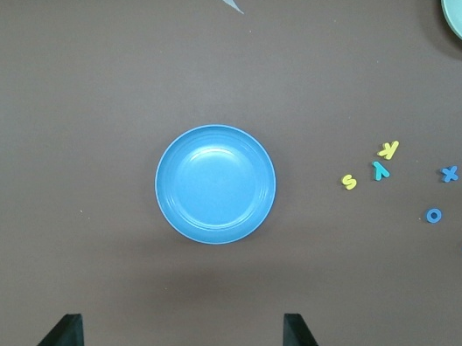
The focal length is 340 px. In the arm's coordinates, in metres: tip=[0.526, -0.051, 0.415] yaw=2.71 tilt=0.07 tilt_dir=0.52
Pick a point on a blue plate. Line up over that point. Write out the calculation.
Blue plate: pixel (215, 183)
Going straight down, the gripper lands at: (209, 195)
Gap right in the image: about 0.011 m
Gap up in the image: about 0.019 m
Image right, in the arm's axes = (cos(yaw), sin(yaw)) = (cos(2.71), sin(2.71)) = (-0.908, 0.418)
Image up, in the arm's axes = (-sin(yaw), cos(yaw)) = (-0.418, -0.908)
Move = gap right * image right + gap up * image up = 0.011 * (-0.908, 0.418) + 0.019 * (-0.418, -0.908) = (-0.018, -0.013) m
Goal = tip + move = (0.526, -0.051) + (-0.018, -0.013) = (0.508, -0.064) m
Distance to move = sqrt((-0.018)^2 + (-0.013)^2) = 0.022 m
Lined up before moving (within 0.02 m)? 0.022 >= 0.02, so no
